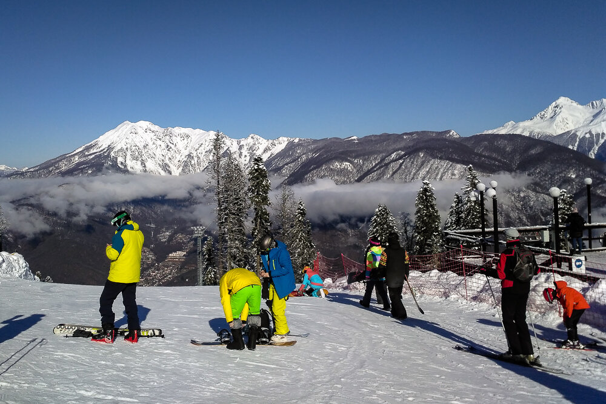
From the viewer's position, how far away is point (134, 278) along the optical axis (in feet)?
24.2

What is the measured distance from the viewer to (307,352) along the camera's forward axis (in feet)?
25.2

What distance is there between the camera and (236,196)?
38750mm

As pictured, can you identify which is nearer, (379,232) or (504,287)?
(504,287)

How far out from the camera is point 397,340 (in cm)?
919

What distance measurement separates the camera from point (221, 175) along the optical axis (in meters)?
38.4

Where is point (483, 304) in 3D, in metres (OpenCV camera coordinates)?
(5.37, 3.06, 13.50)

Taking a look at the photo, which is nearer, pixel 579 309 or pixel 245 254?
pixel 579 309

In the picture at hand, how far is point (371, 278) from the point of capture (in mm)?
13031

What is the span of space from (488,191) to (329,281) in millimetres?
8253

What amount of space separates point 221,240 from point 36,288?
24235mm

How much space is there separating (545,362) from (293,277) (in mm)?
4575

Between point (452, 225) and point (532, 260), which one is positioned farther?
point (452, 225)

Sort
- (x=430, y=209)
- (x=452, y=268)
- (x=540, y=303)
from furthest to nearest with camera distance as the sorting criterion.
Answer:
(x=430, y=209) > (x=452, y=268) > (x=540, y=303)

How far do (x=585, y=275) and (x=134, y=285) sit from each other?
12.7 meters

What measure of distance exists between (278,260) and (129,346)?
2788 millimetres

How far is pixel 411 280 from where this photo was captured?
18375 millimetres

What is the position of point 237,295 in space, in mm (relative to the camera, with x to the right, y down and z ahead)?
(-1036, 1470, 7164)

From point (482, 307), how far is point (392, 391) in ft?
28.1

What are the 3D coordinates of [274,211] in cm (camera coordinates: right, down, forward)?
(-305, 105, 4922)

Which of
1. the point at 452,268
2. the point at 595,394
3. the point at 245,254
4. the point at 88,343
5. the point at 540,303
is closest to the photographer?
the point at 595,394

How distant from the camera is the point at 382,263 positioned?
12.9m

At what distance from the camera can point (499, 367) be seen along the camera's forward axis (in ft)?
24.1
